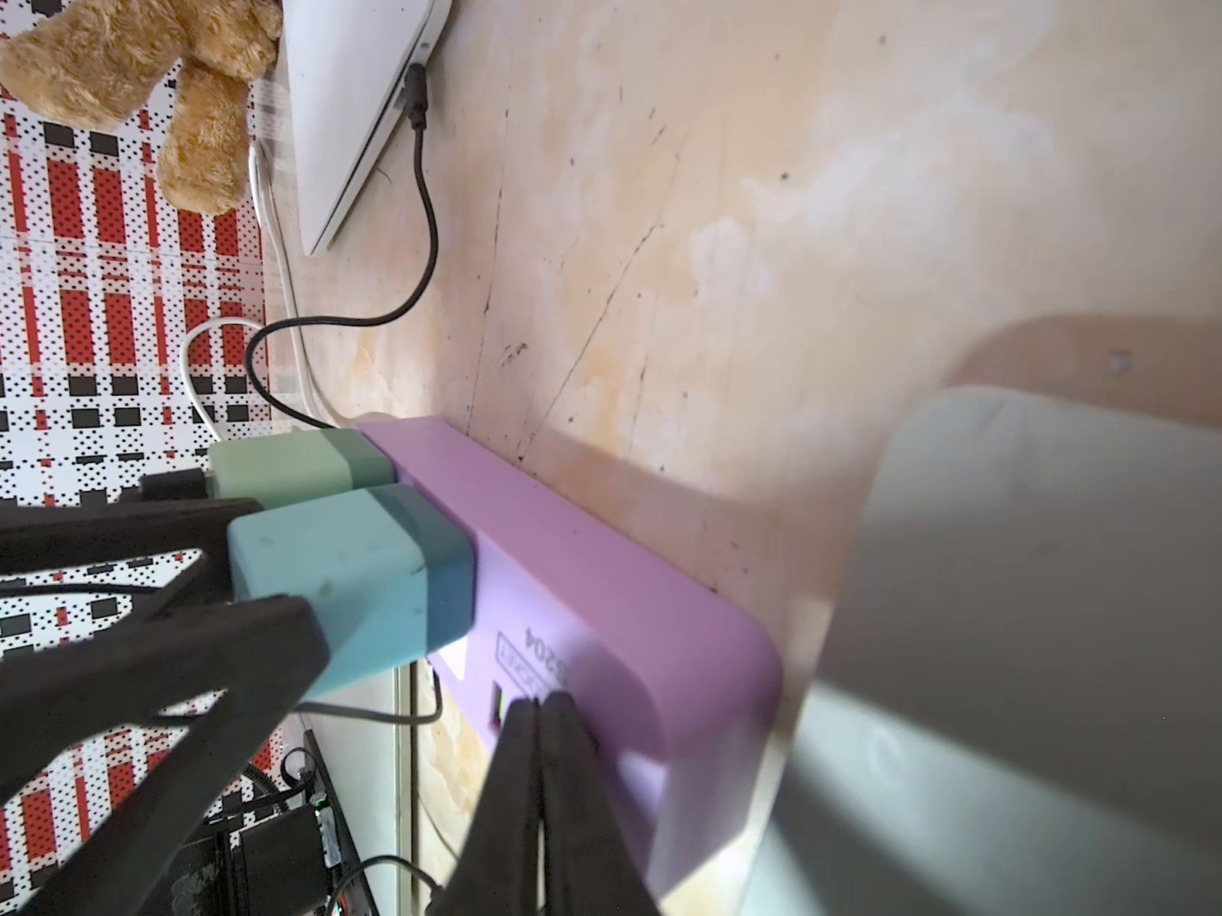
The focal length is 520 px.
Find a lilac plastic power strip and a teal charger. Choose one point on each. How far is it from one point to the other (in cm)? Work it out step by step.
Lilac plastic power strip: pixel (597, 624), depth ≈ 9.2 cm
Teal charger: pixel (365, 550), depth ≈ 11.0 cm
Difference across the image ≈ 4.8 cm
Depth difference = 11.0 − 9.2 = 1.8 cm
Total distance = √(difference across the image² + depth difference²) = √(4.8² + 1.8²) = 5.1 cm
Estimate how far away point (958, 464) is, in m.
0.063
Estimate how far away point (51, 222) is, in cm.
51.7
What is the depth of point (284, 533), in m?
0.113
